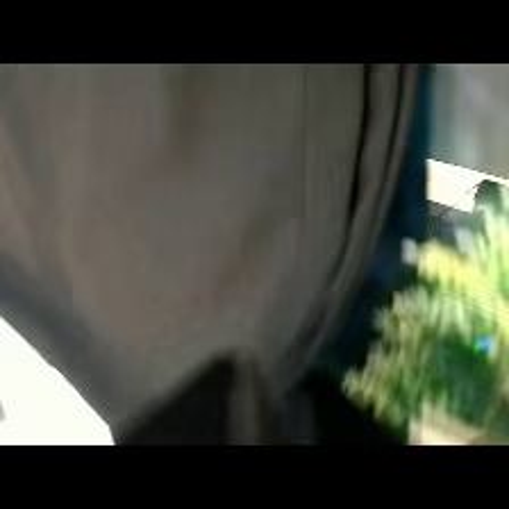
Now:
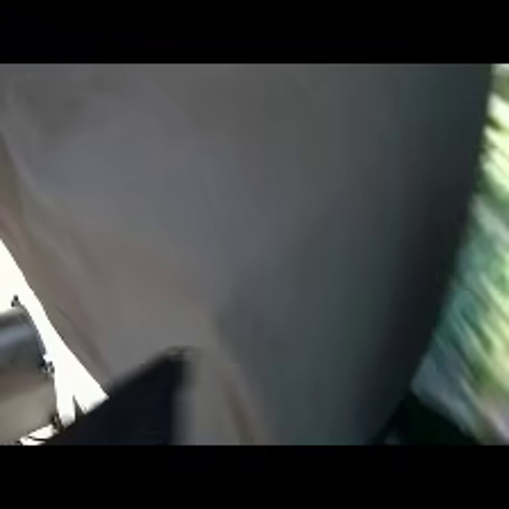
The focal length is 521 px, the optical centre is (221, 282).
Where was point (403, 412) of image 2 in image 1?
on the gripper
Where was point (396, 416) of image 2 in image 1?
on the gripper
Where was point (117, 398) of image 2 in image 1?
on the gripper
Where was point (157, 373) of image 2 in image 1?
on the gripper
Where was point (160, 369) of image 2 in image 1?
on the gripper
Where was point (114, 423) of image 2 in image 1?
on the gripper
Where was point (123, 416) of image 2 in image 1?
on the gripper
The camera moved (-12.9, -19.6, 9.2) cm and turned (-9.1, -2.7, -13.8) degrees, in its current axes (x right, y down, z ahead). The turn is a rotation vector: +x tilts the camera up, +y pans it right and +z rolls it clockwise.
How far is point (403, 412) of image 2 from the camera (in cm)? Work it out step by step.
Match in image 1: it moves with the camera, so can't triangulate
Depth by eye ≈ 11.6 cm
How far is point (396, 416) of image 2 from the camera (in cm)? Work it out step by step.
Match in image 1: it moves with the camera, so can't triangulate
Depth by eye ≈ 11.4 cm
